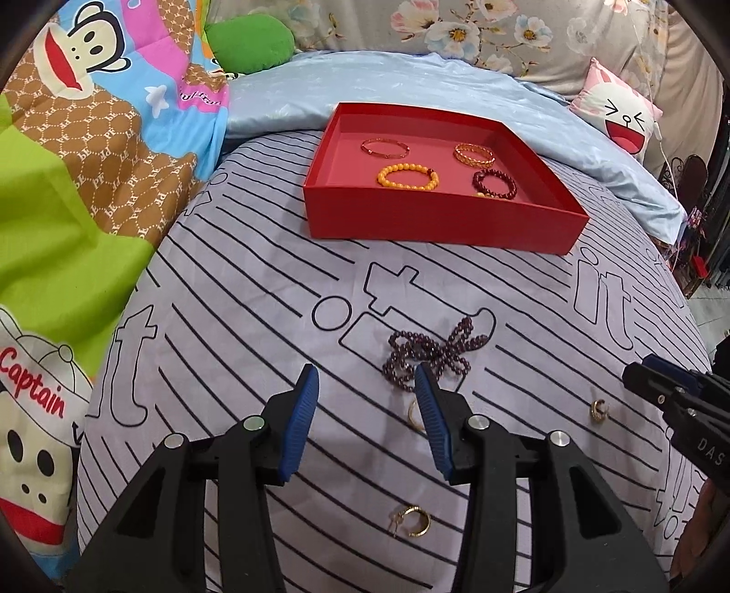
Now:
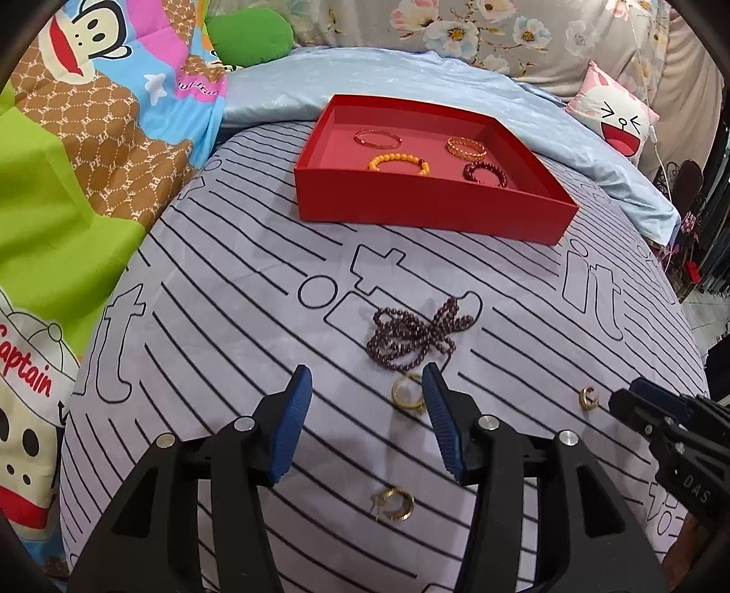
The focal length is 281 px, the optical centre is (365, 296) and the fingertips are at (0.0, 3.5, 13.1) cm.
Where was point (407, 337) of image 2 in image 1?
[423, 359]
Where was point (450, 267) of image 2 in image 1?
[463, 283]
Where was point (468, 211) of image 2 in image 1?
[479, 225]
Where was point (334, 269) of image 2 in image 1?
[348, 289]
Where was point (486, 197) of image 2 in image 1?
[497, 211]
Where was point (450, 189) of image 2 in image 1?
[461, 203]
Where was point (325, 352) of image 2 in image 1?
[342, 375]
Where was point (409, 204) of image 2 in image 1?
[420, 220]
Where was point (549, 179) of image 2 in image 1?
[558, 187]
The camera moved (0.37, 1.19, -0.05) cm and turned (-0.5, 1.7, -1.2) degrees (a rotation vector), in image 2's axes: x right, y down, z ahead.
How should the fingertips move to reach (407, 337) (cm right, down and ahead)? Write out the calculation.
Same point in image 1: (423, 359)
Lens distortion: too large to triangulate
Depth by eye ~ 16.3 cm
Right of the camera = (x - centre x) * depth / focal length = (407 - 365) * 16.3 / 281 = 2.4 cm
Down from the camera = (y - centre y) * depth / focal length = (337 - 296) * 16.3 / 281 = 2.4 cm
Offset = (right, down, depth) - fingertips = (2.4, 2.4, 16.3) - (0.0, 3.5, 13.1) = (2.4, -1.1, 3.2) cm
Between the fingers? no
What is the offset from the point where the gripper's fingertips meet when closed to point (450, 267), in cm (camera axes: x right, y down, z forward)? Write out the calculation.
Same point in image 1: (463, 283)
Lens distortion: small
With the camera's turn undone = (463, 283) rotated by (0.5, -1.7, 1.2) degrees = (454, 283)
Shift in y = 283 - 267 = 16 px
Pixels from centre = 283 - 296 = -13 px
Depth = (focal length * move down - pixels from centre * move ahead) / shift = (281 * 1.19 - (-13) * (-0.05)) / 16 = (334.39 - 0.65) / 16 = 333.74 / 16 = 20.9 cm
Right of the camera ~ 6.5 cm
Down from the camera ~ -2.2 cm
Offset = (right, down, depth) - fingertips = (6.5, -2.2, 20.9) - (0.0, 3.5, 13.1) = (6.5, -5.7, 7.8) cm
Between the fingers? no
